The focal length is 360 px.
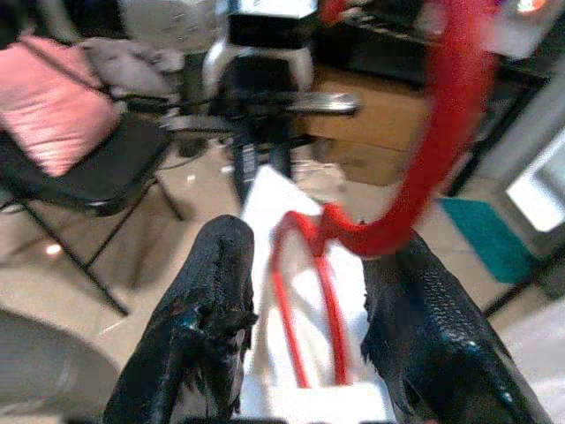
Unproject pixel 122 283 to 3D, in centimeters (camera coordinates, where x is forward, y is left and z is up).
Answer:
(98.4, 44.0, -20.5)

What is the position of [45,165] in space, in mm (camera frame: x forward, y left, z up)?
(844, 561, 105)

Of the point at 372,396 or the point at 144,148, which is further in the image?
the point at 144,148

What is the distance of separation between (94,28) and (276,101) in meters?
0.15

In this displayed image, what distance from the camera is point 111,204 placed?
83.2 cm

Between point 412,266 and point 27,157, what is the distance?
40.18 inches

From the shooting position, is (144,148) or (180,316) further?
(144,148)

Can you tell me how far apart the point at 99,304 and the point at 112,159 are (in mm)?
388

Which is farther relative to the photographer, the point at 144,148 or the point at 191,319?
the point at 144,148

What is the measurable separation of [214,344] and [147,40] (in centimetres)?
24.2

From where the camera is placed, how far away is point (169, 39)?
0.774 ft

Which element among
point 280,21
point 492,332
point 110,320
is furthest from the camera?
point 110,320

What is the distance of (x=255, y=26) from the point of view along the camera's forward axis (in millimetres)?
182

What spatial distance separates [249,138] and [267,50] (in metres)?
0.05

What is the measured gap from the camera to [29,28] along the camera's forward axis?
0.25 meters

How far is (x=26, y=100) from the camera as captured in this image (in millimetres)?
797

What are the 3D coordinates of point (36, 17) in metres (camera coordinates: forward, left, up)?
(0.240, 0.165, 0.130)

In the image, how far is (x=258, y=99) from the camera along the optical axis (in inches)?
8.09

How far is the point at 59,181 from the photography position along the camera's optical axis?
2.750ft

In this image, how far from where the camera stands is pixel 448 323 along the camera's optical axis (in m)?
0.06

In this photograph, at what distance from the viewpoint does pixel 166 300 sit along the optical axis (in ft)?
0.21

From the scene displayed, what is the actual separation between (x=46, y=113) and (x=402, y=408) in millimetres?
978

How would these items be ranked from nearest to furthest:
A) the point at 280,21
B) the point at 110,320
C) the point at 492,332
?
the point at 492,332 → the point at 280,21 → the point at 110,320
